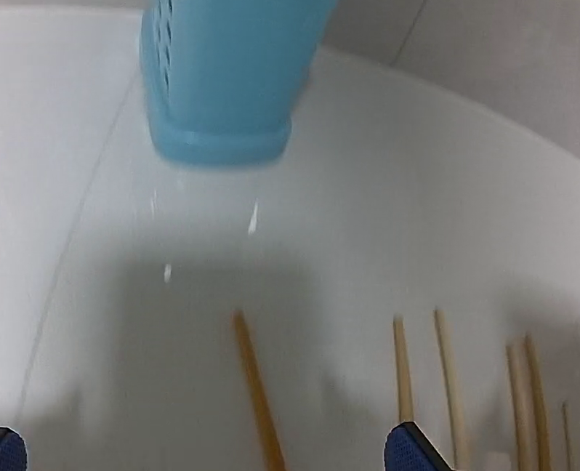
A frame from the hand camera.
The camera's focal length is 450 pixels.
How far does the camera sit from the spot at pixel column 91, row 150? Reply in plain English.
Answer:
Somewhere near 22.0 centimetres.
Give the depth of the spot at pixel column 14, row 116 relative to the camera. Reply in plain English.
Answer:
The depth is 22.0 centimetres.
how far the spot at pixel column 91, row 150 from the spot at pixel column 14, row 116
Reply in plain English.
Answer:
Roughly 5.8 centimetres in a straight line.
